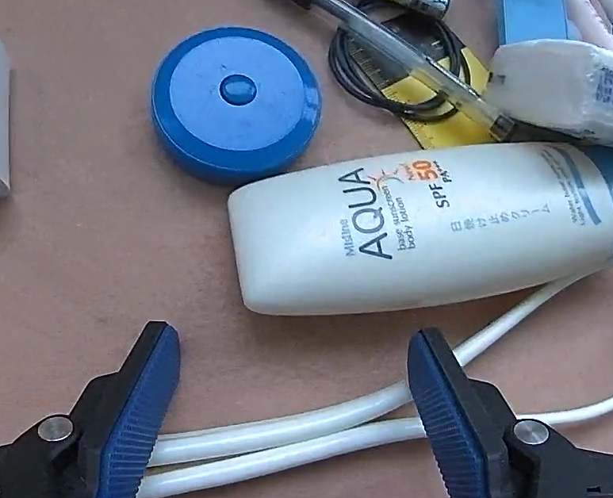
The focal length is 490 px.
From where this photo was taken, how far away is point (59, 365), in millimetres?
~118 mm

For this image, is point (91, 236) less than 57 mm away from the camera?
nope

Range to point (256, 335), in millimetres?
~133 mm

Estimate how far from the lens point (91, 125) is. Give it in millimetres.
~136 mm

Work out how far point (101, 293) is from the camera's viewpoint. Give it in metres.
~0.125 m

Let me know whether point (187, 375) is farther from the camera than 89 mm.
yep

